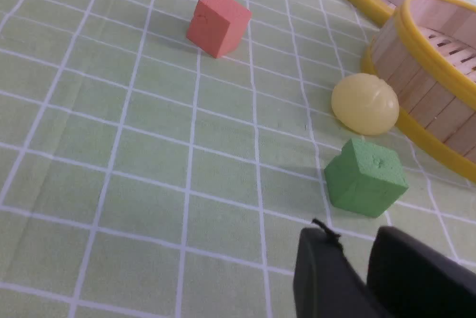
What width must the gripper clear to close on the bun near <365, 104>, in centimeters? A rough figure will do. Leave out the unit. 6
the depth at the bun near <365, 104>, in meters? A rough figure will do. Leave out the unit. 0.34
